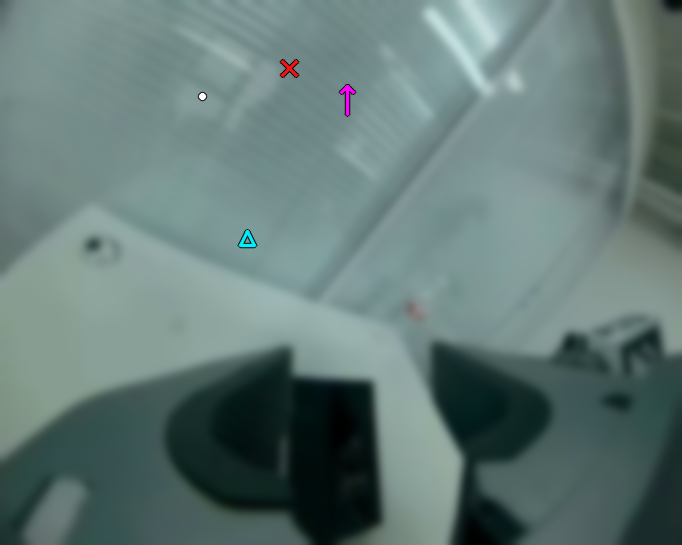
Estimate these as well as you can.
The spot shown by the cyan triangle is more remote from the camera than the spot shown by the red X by 0.175 m.
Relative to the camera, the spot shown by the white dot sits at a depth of 0.241 m.
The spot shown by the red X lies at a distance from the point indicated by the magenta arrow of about 0.103 m.
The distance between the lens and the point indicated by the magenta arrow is 0.285 m.
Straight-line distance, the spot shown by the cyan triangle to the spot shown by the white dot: 0.276 m.
